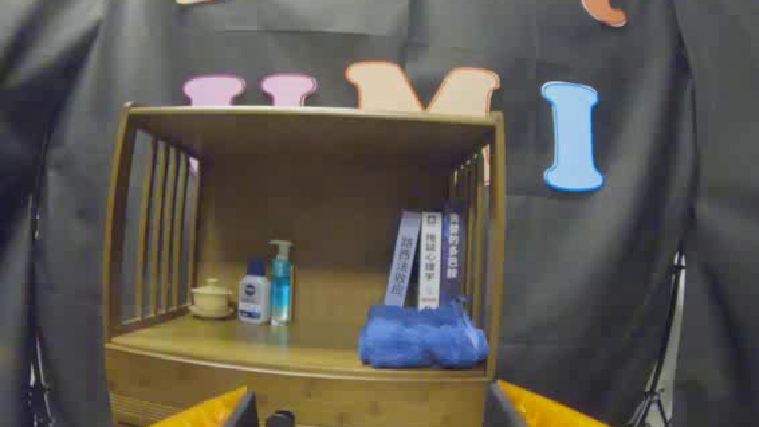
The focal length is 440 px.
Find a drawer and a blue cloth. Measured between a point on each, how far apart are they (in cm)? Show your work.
Drawer: at (385, 414), depth ≈ 52.4 cm
Blue cloth: at (409, 337), depth ≈ 55.6 cm
Difference across the image ≈ 11.8 cm
Depth difference = 55.6 - 52.4 = 3.2 cm
Total distance = sqrt(difference across the image^2 + depth difference^2) = sqrt(11.8^2 + 3.2^2) = 12.2 cm
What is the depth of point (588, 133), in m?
0.989
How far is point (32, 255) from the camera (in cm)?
78.2
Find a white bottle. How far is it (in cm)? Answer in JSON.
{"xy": [254, 286], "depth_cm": 81.3}
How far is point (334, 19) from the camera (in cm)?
96.0
